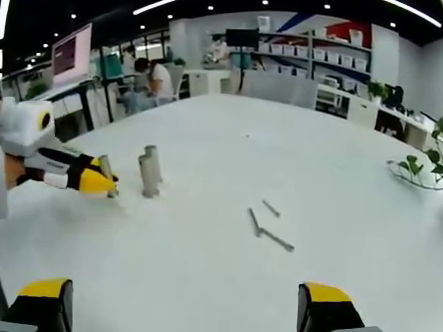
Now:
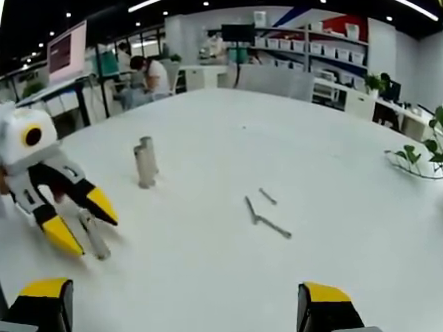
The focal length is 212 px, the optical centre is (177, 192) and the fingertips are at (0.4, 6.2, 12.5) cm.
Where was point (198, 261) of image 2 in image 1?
[200, 272]
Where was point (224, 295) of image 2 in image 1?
[226, 305]
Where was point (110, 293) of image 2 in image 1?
[110, 295]
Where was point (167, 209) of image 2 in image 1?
[170, 219]
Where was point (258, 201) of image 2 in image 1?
[261, 213]
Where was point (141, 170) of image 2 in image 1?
[145, 179]
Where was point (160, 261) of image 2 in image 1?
[162, 270]
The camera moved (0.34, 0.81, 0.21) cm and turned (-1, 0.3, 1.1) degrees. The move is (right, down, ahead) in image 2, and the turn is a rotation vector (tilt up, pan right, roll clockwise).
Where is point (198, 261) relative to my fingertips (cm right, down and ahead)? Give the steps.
In image 1: (200, 272)
Lens distortion: small
Corrected for the turn = (200, 272) rotated by (1, -0.3, -1.1) degrees = (200, 267)
Disparity in y = 267 - 261 = 6 px, too small to triangulate
Depth ~ 20.9 cm
Right of the camera ~ 2.1 cm
Down from the camera ~ 7.0 cm
Offset = (right, down, depth) - fingertips = (2.1, 7.0, 20.9) - (0.4, 6.2, 12.5) = (1.7, 0.8, 8.4) cm
Is that point where the fingertips would close? no
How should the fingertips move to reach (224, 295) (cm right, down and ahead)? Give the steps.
In image 1: (226, 305)
Lens distortion: too large to triangulate
Depth ~ 17.4 cm
Right of the camera ~ 4.3 cm
Down from the camera ~ 9.3 cm
Offset = (right, down, depth) - fingertips = (4.3, 9.3, 17.4) - (0.4, 6.2, 12.5) = (3.9, 3.1, 4.9) cm
Is that point where the fingertips would close? no
